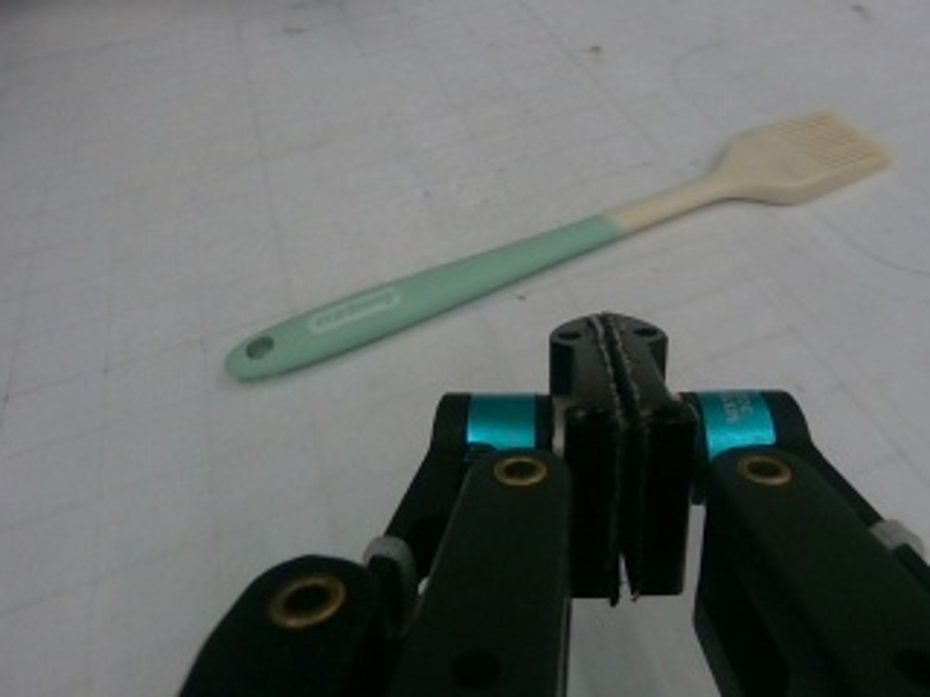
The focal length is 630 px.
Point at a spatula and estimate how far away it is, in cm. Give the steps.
Position in the image: (797, 158)
Endpoints: (240, 343), (864, 137)
Apparent size = √((864 − 240)² + (343 − 137)²) = 657 px
True size ≈ 19.5 cm
Depth = focal length × true size ÷ apparent size = 630 × 19.5 ÷ 657 = 18.7 cm
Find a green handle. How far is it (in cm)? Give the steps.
Position in the image: (318, 335)
Endpoints: (227, 369), (614, 224)
Apparent size = √((614 − 227)² + (369 − 224)²) = 413 px
True size ≈ 10.9 cm
Depth = focal length × true size ÷ apparent size = 630 × 10.9 ÷ 413 = 16.6 cm
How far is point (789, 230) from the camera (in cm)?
18.1
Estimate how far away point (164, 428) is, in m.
0.15
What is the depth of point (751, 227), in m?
0.18
